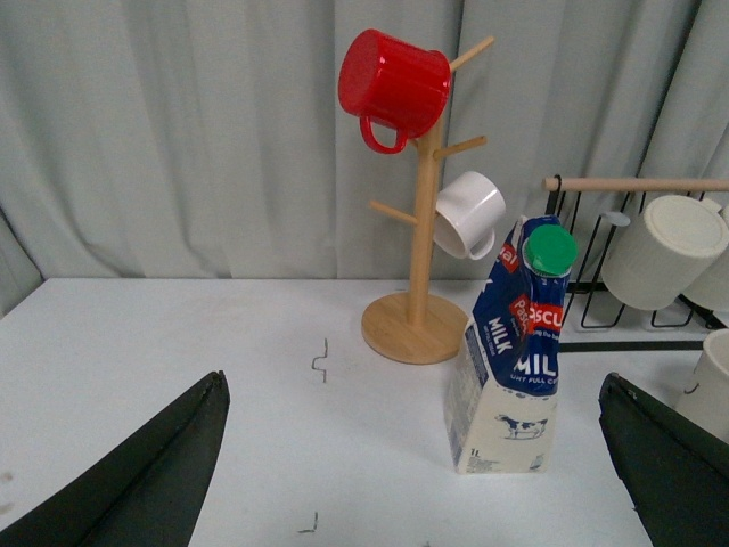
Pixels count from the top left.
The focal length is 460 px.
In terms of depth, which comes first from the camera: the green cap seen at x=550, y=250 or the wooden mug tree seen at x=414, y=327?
green cap
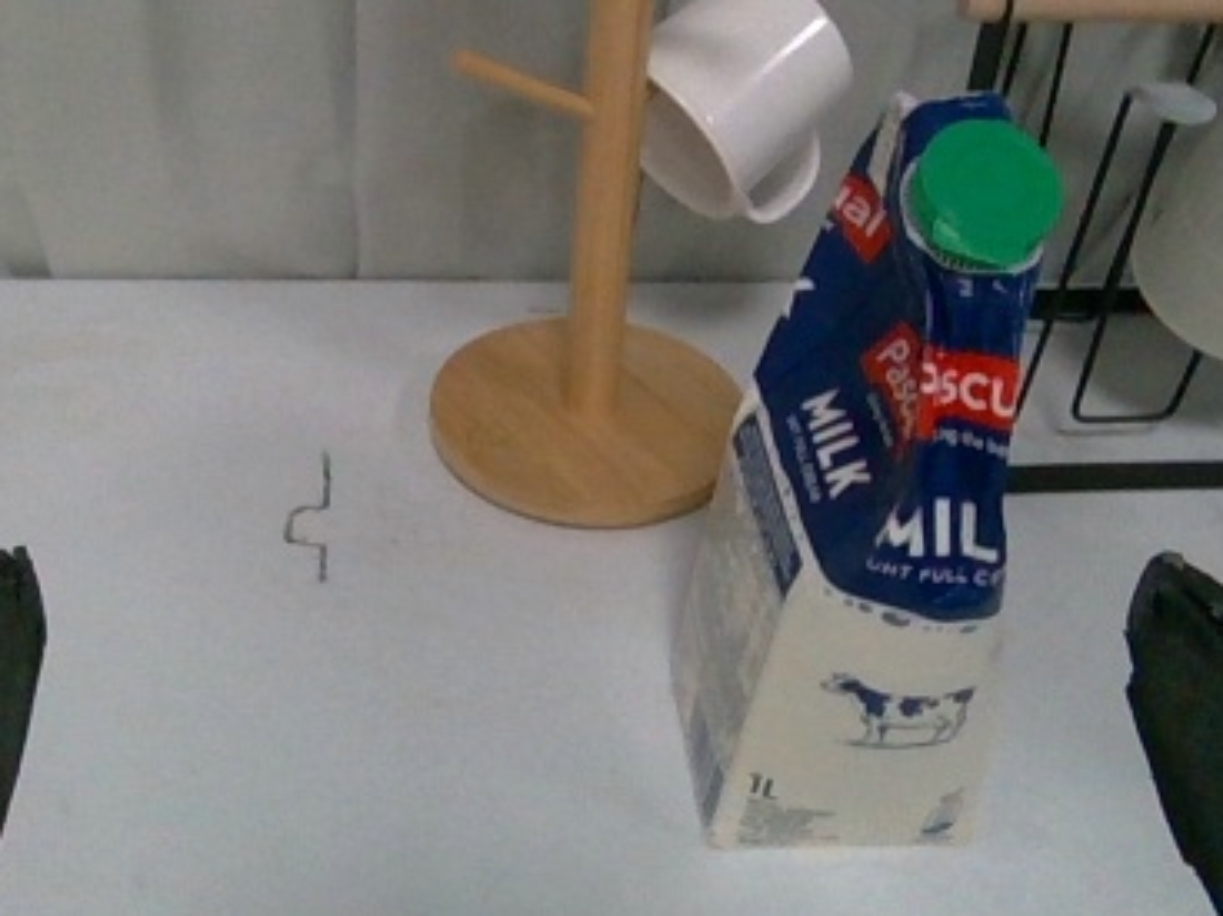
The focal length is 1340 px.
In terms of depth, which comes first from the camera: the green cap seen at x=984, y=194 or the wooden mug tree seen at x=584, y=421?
green cap
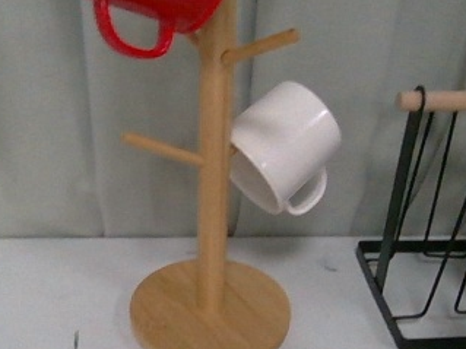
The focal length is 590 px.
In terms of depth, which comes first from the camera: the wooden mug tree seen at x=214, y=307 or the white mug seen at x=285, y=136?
white mug
